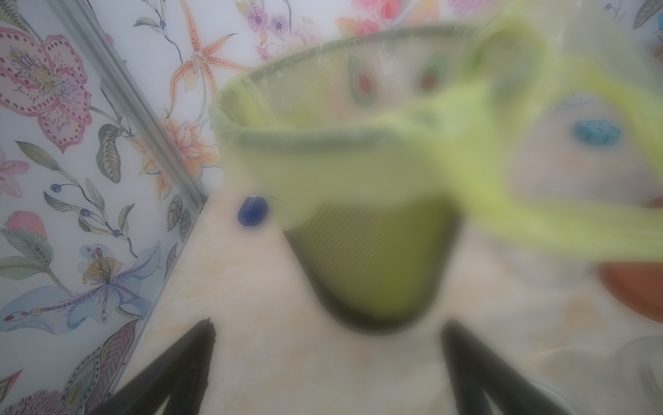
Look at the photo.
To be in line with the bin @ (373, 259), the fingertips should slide 36 mm right.
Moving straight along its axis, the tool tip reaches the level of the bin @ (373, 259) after 87 mm.
